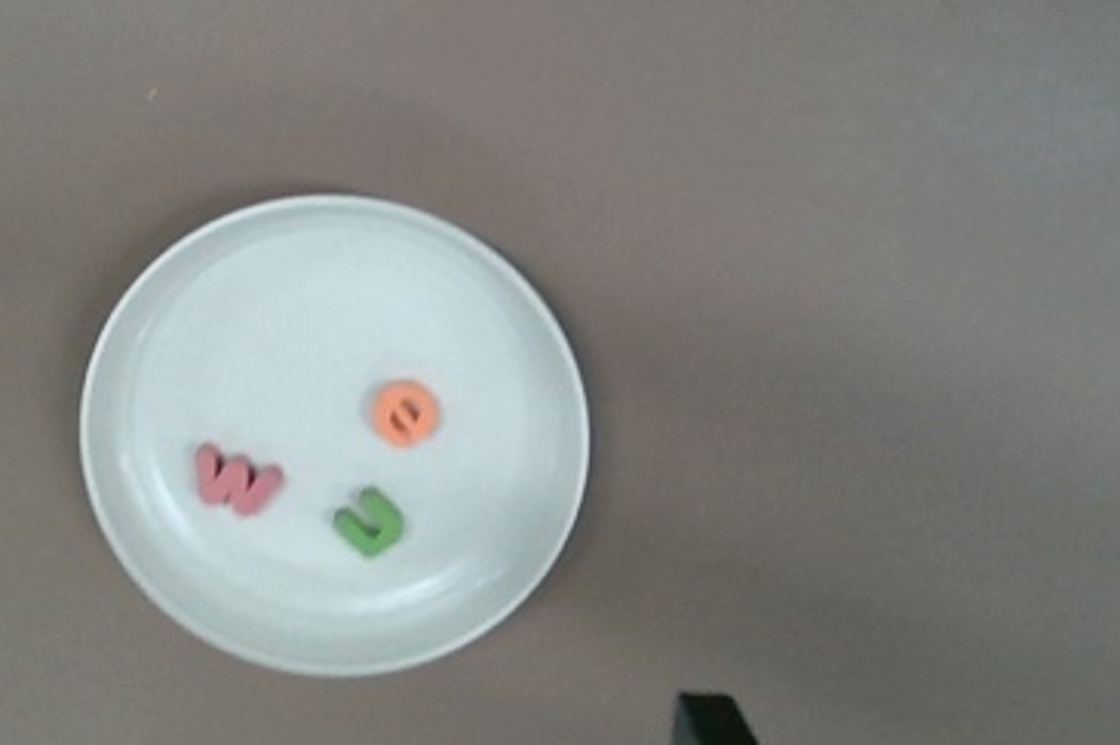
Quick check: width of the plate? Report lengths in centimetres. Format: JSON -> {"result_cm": 19.9}
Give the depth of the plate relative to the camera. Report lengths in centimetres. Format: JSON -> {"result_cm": 47.6}
